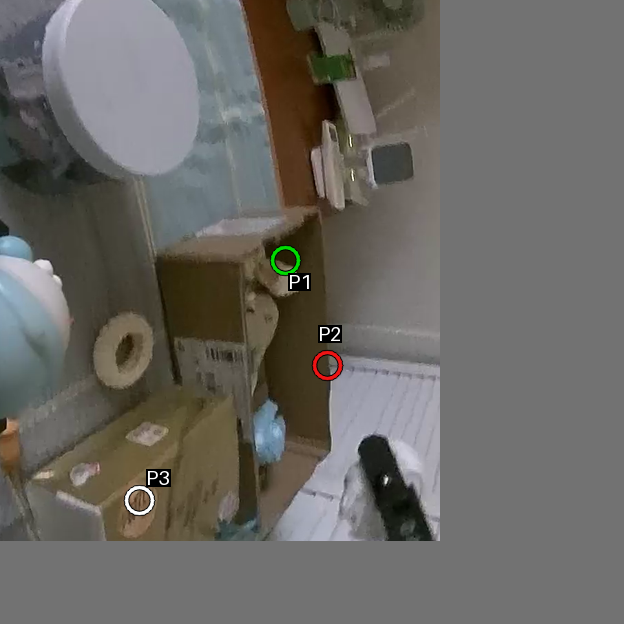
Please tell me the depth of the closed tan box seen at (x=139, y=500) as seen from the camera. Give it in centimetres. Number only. 23.4
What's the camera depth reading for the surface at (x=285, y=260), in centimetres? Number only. 43.0
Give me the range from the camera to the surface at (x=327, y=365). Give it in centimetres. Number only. 44.0
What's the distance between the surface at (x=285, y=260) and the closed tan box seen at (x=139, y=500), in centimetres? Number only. 24.9
